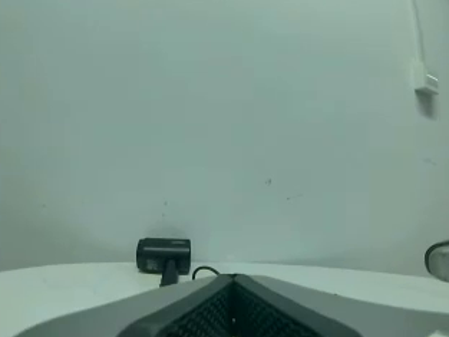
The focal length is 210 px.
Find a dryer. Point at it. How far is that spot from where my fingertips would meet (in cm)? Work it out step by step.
Where the fingertips would meet: at (245, 267), depth ≈ 11.0 cm
Dryer: at (162, 257), depth ≈ 42.1 cm
Ahead = object depth - fingertip depth = 42.1 - 11.0 = 31.1 cm
Right of the fingertips ≈ -15.1 cm
Down from the fingertips ≈ 13.4 cm
Distance = √(ahead² + right² + down²) = √(31.1² + (-15.1)² + 13.4²) = 37.1 cm
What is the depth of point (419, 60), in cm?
53.8
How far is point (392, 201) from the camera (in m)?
0.561
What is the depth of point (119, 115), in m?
0.458
